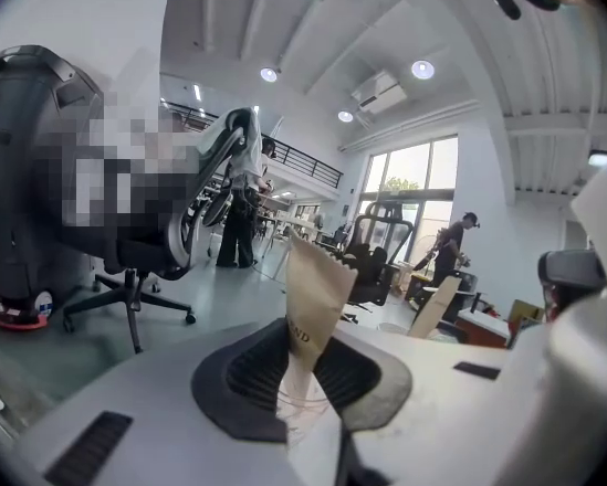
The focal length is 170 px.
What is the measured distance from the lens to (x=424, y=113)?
3129 mm

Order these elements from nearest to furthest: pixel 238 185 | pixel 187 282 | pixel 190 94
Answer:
pixel 187 282
pixel 238 185
pixel 190 94

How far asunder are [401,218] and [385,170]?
4528 mm

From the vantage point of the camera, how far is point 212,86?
3954mm

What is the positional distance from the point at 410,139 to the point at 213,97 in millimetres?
6698

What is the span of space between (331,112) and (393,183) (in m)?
3.621

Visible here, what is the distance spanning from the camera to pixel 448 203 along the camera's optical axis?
3163mm

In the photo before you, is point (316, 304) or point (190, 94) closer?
point (316, 304)

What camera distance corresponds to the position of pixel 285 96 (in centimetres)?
463.7

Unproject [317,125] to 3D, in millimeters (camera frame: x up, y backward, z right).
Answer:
(4351, -5333, 572)

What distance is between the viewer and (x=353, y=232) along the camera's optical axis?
1493mm

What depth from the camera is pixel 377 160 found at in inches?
199.62

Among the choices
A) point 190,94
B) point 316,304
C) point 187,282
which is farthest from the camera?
point 190,94

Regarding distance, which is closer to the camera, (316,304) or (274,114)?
(316,304)

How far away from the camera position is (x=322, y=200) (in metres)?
6.503

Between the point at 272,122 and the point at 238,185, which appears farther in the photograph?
the point at 272,122

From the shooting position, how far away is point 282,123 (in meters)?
5.009

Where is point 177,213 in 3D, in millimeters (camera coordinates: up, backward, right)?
(102, -506, -456)

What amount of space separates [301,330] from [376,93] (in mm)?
5173

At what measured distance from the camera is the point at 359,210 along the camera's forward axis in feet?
17.649

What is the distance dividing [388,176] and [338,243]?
104.59 inches

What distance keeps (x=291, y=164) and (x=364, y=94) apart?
3163 millimetres

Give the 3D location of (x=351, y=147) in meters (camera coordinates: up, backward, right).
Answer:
(3.497, -5.476, 1.781)
